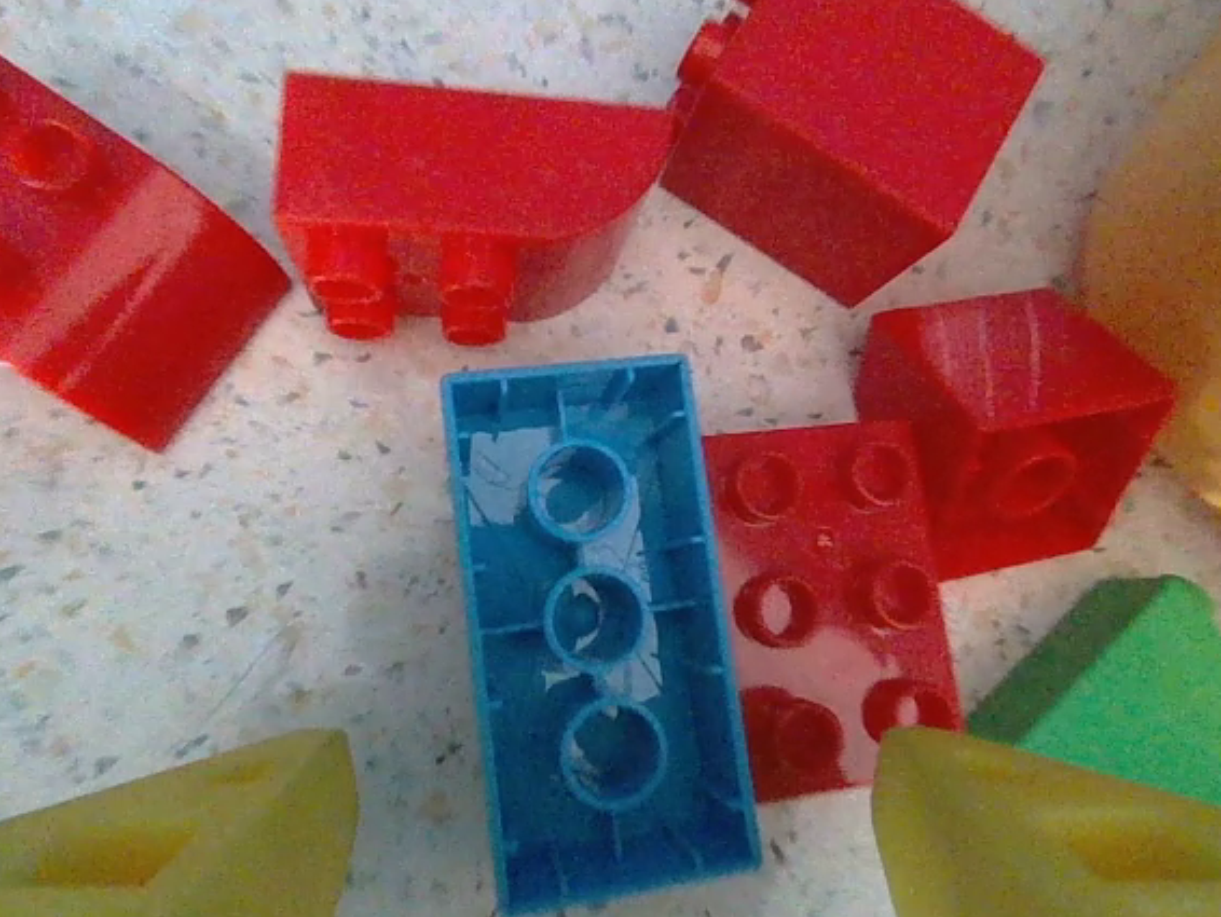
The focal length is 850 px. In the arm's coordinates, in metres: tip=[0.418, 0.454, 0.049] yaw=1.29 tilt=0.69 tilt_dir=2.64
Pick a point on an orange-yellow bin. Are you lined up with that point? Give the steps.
Orange-yellow bin: pixel (1213, 296)
Where the gripper would land, going straight down: (597, 755)
Gap right in the image: about 0.082 m
Gap up in the image: about 0.059 m
Image right, in the arm's axes = (cos(yaw), sin(yaw)) = (cos(1.29), sin(1.29)) = (0.277, 0.961)
Image up, in the arm's axes = (-sin(yaw), cos(yaw)) = (-0.961, 0.277)
Move = gap right * image right + gap up * image up = 0.082 * (0.277, 0.961) + 0.059 * (-0.961, 0.277) = (-0.034, 0.095) m
New position = tip + move = (0.418, 0.454) + (-0.034, 0.095) = (0.384, 0.549) m
Distance to move = sqrt((-0.034)^2 + 0.095^2) = 0.101 m
Lined up (within 0.02 m)? 0.101 >= 0.02, so no
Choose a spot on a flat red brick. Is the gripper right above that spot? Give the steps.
Flat red brick: pixel (825, 600)
Where the gripper would land, going straight down: (597, 755)
Gap right in the image: about 0.030 m
Gap up in the image: about 0.019 m
Image right, in the arm's axes = (cos(yaw), sin(yaw)) = (cos(1.29), sin(1.29)) = (0.277, 0.961)
Image up, in the arm's axes = (-sin(yaw), cos(yaw)) = (-0.961, 0.277)
Move = gap right * image right + gap up * image up = 0.030 * (0.277, 0.961) + 0.019 * (-0.961, 0.277) = (-0.010, 0.034) m
New position = tip + move = (0.418, 0.454) + (-0.010, 0.034) = (0.408, 0.488) m
Distance to move = sqrt((-0.010)^2 + 0.034^2) = 0.035 m
Lined up (within 0.02 m)? 0.035 >= 0.02, so no
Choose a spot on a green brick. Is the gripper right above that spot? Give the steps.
Green brick: pixel (1137, 685)
Where the gripper would land, going straight down: (597, 755)
Gap right in the image: about 0.079 m
Gap up in the image: about 0.007 m
Image right, in the arm's axes = (cos(yaw), sin(yaw)) = (cos(1.29), sin(1.29)) = (0.277, 0.961)
Image up, in the arm's axes = (-sin(yaw), cos(yaw)) = (-0.961, 0.277)
Move = gap right * image right + gap up * image up = 0.079 * (0.277, 0.961) + 0.007 * (-0.961, 0.277) = (0.015, 0.078) m
New position = tip + move = (0.418, 0.454) + (0.015, 0.078) = (0.433, 0.532) m
Distance to move = sqrt(0.015^2 + 0.078^2) = 0.079 m
Lined up (within 0.02 m)? 0.079 >= 0.02, so no
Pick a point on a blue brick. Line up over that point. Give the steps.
Blue brick: pixel (598, 620)
Where the gripper would land, going straight down: (597, 755)
Gap right in the image: about 0.000 m
Gap up in the image: about 0.017 m
Image right, in the arm's axes = (cos(yaw), sin(yaw)) = (cos(1.29), sin(1.29)) = (0.277, 0.961)
Image up, in the arm's axes = (-sin(yaw), cos(yaw)) = (-0.961, 0.277)
Move = gap right * image right + gap up * image up = 0.000 * (0.277, 0.961) + 0.017 * (-0.961, 0.277) = (-0.016, 0.005) m
New position = tip + move = (0.418, 0.454) + (-0.016, 0.005) = (0.402, 0.459) m
Distance to move = sqrt((-0.016)^2 + 0.005^2) = 0.017 m
Already lined up (within 0.02 m)? 0.017 < 0.02, so yes
